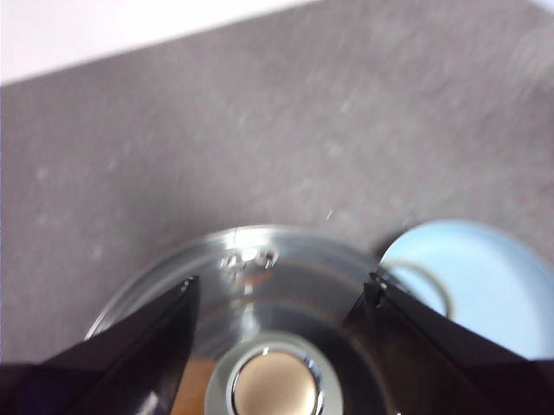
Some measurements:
**left/right distance from the fingertips to the lid at [260, 276]
Answer in cm.**
1.7 cm left

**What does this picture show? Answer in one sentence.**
It shows a gripper's black fingers over a shiny round lid with a knob, with a light blue round item beside it on a dark grey surface.

**The point at [486, 285] right of the gripper? Reply YES or NO.**
YES

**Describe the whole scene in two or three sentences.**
A shiny, dark round lid with a tan-topped knob ringed in metal lies on a dark grey speckled surface, with the black fingers of a gripper on either side of the knob. To the right is a light blue round item, partly cut off by the edge of the photo. A pale area is visible beyond the surface at the top left.

**Depth of the point at [486, 285] from the viewer in cm?**
About 42.6 cm

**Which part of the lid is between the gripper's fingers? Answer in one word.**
Knob

